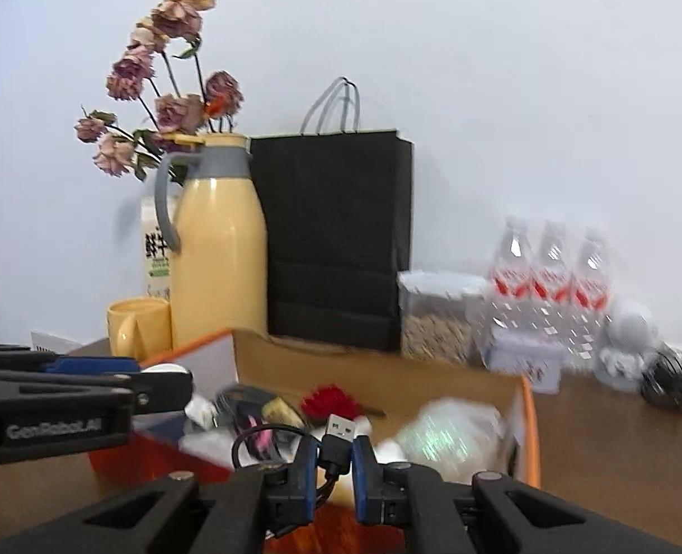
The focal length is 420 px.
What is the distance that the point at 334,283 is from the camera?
0.603 m

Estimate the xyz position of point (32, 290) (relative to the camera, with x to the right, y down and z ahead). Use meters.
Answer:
(-1.012, -0.002, 1.103)

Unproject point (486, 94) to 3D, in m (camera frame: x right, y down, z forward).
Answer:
(0.227, -0.298, 0.591)

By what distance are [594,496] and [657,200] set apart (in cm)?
48.7

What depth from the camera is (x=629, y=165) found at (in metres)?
0.523

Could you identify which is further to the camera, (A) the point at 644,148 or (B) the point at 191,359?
(A) the point at 644,148

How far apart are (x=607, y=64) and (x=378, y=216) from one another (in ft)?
1.543

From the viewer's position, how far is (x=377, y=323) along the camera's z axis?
0.582 metres

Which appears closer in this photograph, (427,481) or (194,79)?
(427,481)

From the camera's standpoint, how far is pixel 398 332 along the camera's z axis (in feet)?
1.946

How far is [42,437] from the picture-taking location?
8.5cm

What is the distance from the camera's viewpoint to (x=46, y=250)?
1039mm

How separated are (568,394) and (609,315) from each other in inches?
5.80

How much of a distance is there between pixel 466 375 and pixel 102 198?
944 millimetres

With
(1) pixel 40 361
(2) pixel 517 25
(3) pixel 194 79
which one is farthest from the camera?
(3) pixel 194 79

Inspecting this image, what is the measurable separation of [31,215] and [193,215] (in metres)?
0.980

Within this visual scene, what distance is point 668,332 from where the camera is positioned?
524mm

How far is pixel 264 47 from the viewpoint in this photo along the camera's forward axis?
2.334 ft

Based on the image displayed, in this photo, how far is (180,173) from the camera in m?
0.661

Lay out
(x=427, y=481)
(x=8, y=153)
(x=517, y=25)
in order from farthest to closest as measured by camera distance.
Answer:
(x=8, y=153) > (x=517, y=25) > (x=427, y=481)

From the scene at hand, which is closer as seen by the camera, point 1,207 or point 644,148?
point 644,148

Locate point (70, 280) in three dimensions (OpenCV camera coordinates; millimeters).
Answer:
(-764, -22, 1008)

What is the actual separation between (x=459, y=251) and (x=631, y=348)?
0.313 meters
